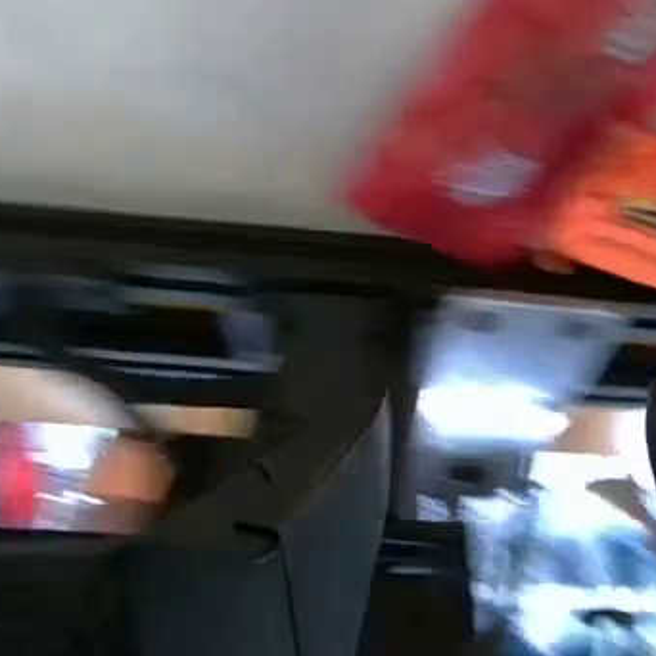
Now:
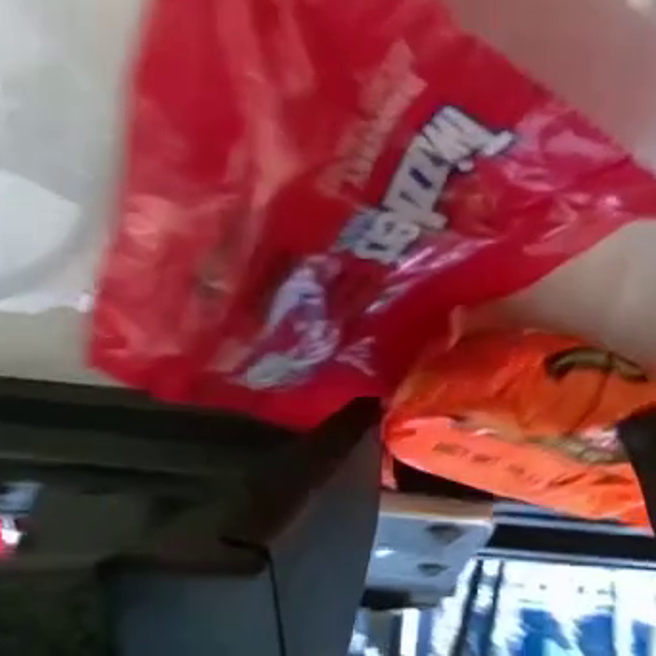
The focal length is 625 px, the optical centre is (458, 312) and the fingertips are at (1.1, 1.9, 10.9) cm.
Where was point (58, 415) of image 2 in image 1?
[295, 251]
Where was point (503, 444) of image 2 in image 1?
[641, 234]
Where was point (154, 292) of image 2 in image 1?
[442, 113]
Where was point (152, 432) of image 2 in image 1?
[359, 261]
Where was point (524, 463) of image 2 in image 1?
out of view
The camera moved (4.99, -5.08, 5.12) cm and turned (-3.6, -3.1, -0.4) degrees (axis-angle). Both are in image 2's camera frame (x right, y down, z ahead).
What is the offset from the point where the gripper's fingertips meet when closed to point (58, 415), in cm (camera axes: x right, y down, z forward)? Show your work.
In image 1: (295, 251)
Lens distortion: small
Corrected for the turn = (295, 251) rotated by (3.6, 3.1, 0.4) degrees = (330, 211)
Disparity in x = 330 - 58 = 272 px
Pixels from centre = 330 - 458 = -128 px
Depth = (focal length * move right - pixels from centre * move ahead) / disparity = (625 * 4.99 - (-128) * 5.12) / 272 = (3118.75 - (-655.36)) / 272 = 3774.11 / 272 = 13.9 cm
Right of the camera = (x - centre x) * depth / focal length = (58 - 458) * 13.9 / 625 = -8.9 cm
Down from the camera = (y - centre y) * depth / focal length = (415 - 312) * 13.9 / 625 = 2.3 cm
From the fingertips = (right, down, depth) - fingertips = (-8.9, 2.3, 13.9) - (1.1, 1.9, 10.9) = (-10.0, 0.4, 3.0) cm
Would closing now pinch that exact spot? no
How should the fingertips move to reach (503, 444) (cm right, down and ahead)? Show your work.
In image 1: (641, 234)
Lens distortion: small
Corrected for the turn = (641, 234) rotated by (3.6, 3.1, 0.4) degrees = (681, 193)
Disparity in y = 193 - 444 = -251 px
Pixels from centre = 193 - 312 = -119 px
Depth = (focal length * move down - pixels from centre * move ahead) / disparity = (625 * (-5.08) - (-119) * 5.12) / (-251) = (-3175 - (-609.28)) / (-251) = -2565.72 / (-251) = 10.2 cm
Right of the camera = (x - centre x) * depth / focal length = (503 - 458) * 10.2 / 625 = 0.7 cm
Down from the camera = (y - centre y) * depth / focal length = (444 - 312) * 10.2 / 625 = 2.2 cm
From the fingertips = (right, down, depth) - fingertips = (0.7, 2.2, 10.2) - (1.1, 1.9, 10.9) = (-0.4, 0.3, -0.7) cm
Would closing now pinch that exact spot? yes
